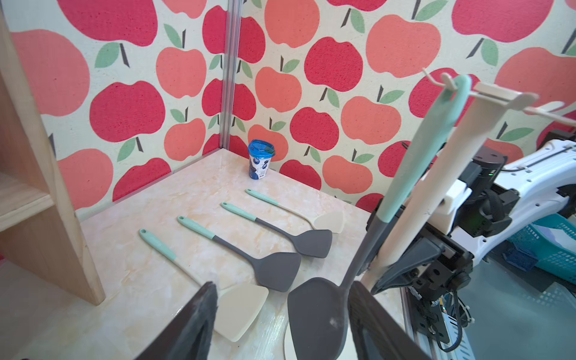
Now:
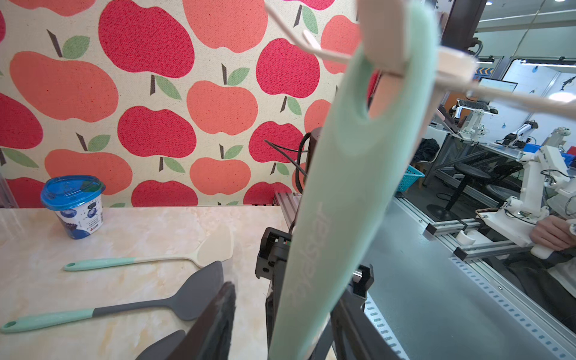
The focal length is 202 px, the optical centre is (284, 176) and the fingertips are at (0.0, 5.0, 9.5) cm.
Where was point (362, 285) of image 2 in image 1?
[452, 262]
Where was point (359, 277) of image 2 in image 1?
[451, 254]
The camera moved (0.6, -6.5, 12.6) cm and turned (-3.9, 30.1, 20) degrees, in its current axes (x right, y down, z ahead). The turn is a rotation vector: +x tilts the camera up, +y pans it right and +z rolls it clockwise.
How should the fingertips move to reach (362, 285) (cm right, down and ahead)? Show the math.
Match in image 1: (452, 262)
Lens distortion: small
Corrected for the turn = (452, 262) rotated by (3.9, -30.1, -20) degrees = (330, 197)
Parallax in y = 197 − 285 = -88 px
Pixels from centre = 197 − 176 = 21 px
Depth = (focal length × move down − pixels from centre × move ahead) ÷ parallax = (202 × (-6.5) − 21 × 12.6) ÷ (-88) = (-1313 − 264.6) ÷ (-88) = -1577.6 ÷ (-88) = 17.9 cm
Right of the camera ≈ 7.0 cm
Down from the camera ≈ 9.1 cm
From the fingertips = (right, down, depth) − fingertips = (7.0, 9.1, 17.9) − (0.0, 5.0, 9.5) = (7.0, 4.1, 8.4) cm
If I closed now, would that point be between the fingertips? no
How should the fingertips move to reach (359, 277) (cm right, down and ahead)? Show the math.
Match in image 1: (451, 254)
Lens distortion: small
Corrected for the turn = (451, 254) rotated by (3.9, -30.1, -20) degrees = (328, 192)
Parallax in y = 192 − 277 = -85 px
Pixels from centre = 192 − 176 = 16 px
Depth = (focal length × move down − pixels from centre × move ahead) ÷ parallax = (202 × (-6.5) − 16 × 12.6) ÷ (-85) = (-1313 − 201.6) ÷ (-85) = -1514.6 ÷ (-85) = 17.8 cm
Right of the camera ≈ 6.7 cm
Down from the camera ≈ 8.4 cm
From the fingertips = (right, down, depth) − fingertips = (6.7, 8.4, 17.8) − (0.0, 5.0, 9.5) = (6.7, 3.4, 8.3) cm
If I closed now, would that point be between the fingertips? no
